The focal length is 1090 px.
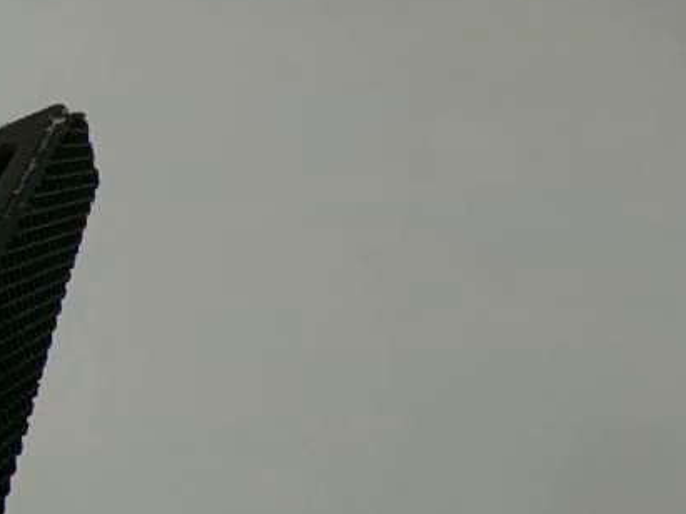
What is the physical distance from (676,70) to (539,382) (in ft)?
0.528

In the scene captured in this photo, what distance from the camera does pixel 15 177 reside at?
111 mm

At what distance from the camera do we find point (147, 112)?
0.352m

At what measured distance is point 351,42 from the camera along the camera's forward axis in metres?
0.386

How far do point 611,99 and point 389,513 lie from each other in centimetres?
18.2

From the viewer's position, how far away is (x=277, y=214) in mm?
319

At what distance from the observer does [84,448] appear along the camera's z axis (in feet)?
0.849

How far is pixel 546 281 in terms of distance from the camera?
11.89 inches

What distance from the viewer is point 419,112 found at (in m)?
0.357

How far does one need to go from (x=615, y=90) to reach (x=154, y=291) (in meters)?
0.175

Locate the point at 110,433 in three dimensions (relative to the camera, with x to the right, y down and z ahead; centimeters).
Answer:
(-5.4, 4.1, 26.2)

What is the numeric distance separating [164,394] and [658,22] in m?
0.244

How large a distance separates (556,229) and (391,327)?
6.4 centimetres

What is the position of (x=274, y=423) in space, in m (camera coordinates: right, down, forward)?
(-0.016, 0.039, 0.266)

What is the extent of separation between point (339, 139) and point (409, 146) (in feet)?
0.073

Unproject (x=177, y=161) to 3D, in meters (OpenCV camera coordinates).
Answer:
(-0.050, -0.030, 0.334)

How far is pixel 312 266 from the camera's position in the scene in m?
0.304

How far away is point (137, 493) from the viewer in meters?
0.250
